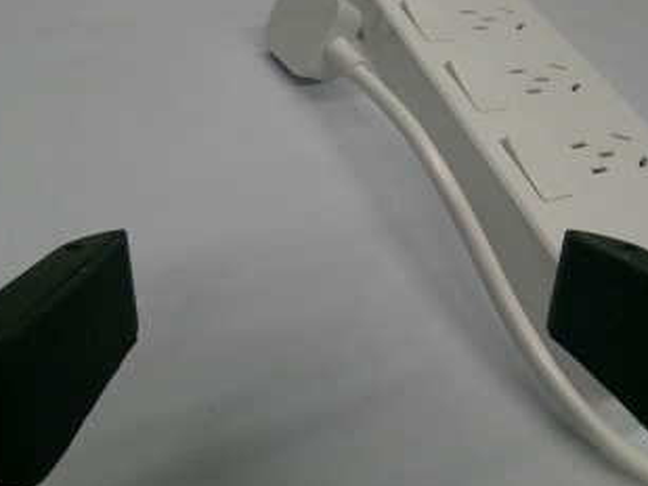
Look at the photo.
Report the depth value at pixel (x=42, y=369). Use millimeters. Around 64mm
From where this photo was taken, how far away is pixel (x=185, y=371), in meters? Around 0.127m
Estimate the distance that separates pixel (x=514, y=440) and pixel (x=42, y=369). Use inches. Around 4.9in
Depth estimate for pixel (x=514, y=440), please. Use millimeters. Around 134mm
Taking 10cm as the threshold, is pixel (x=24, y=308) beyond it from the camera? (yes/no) No
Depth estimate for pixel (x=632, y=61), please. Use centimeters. Around 26.9cm
